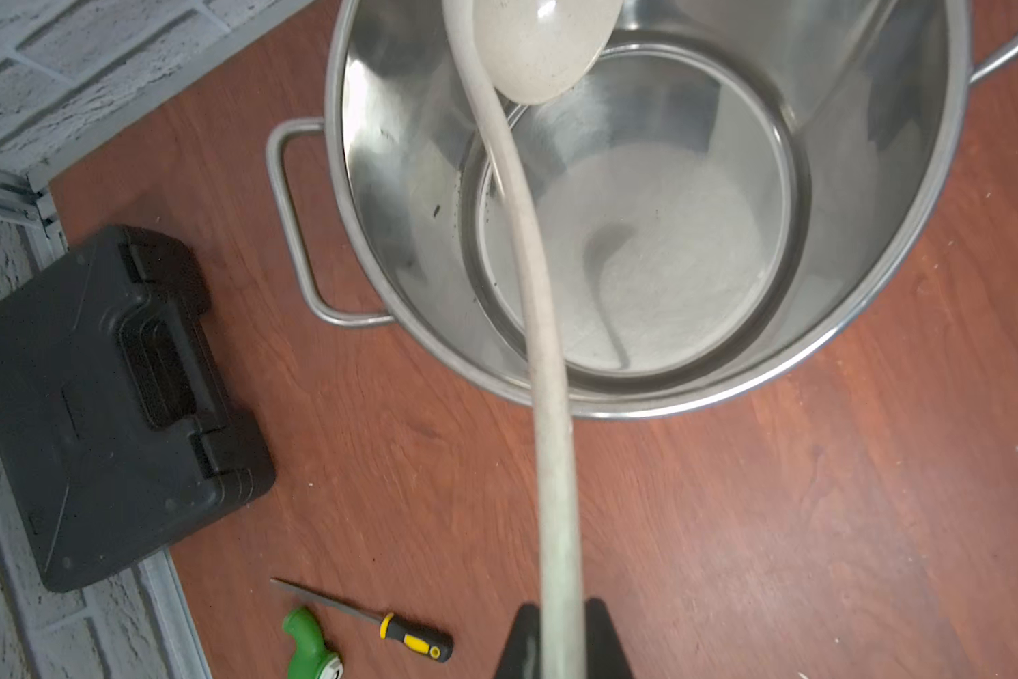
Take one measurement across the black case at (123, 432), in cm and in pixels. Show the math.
Real span ≈ 22.5 cm
Edge pixels: (58, 260), (166, 545)
Span in the image = sqrt((166 - 58)^2 + (545 - 260)^2) = 305 px
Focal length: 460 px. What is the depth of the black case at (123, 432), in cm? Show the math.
Depth = focal length * real span / span in the image = 460 * 22.5 / 305 = 33.9 cm
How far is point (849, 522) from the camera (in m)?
0.324
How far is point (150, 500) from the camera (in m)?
0.341
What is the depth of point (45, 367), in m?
0.357
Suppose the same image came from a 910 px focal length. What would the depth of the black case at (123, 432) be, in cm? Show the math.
Depth = focal length * real span / span in the image = 910 * 22.5 / 305 = 67.1 cm
